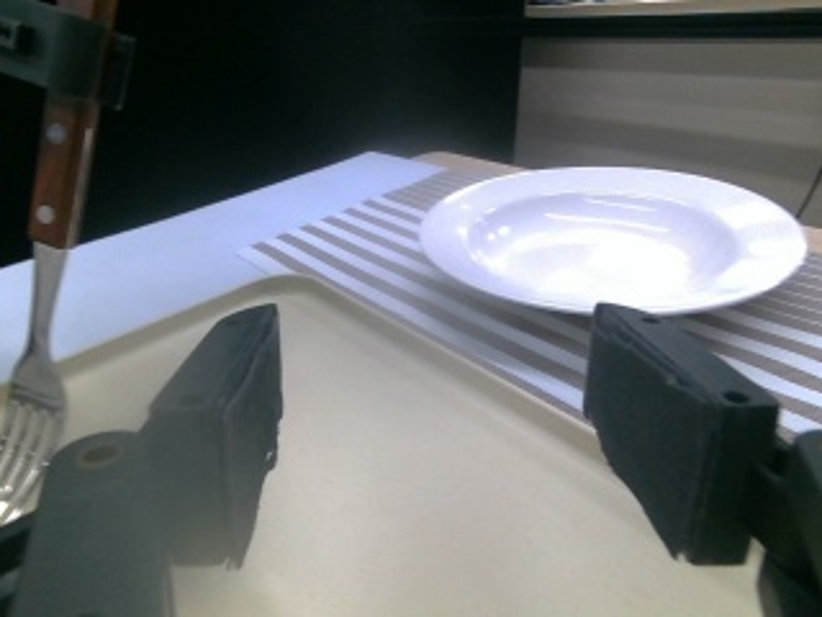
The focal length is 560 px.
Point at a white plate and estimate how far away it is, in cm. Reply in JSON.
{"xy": [666, 242], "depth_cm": 35.5}
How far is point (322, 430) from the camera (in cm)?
24.9
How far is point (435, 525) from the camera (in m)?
0.20
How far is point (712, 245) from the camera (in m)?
0.33
